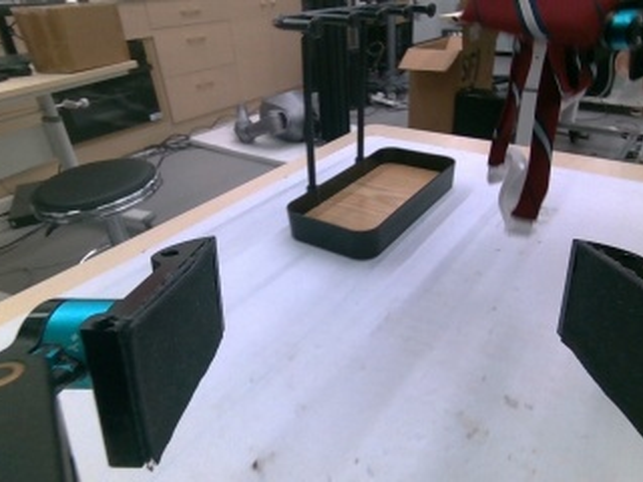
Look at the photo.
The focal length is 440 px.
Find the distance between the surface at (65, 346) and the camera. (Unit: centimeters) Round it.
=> 7 cm.
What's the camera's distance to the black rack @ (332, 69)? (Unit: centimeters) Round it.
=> 202 cm.
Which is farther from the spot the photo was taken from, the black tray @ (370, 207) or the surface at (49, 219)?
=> The surface at (49, 219).
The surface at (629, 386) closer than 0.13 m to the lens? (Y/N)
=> Y.
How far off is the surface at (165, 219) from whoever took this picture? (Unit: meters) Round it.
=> 1.91 m.
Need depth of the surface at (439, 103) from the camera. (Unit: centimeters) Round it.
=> 221 cm.
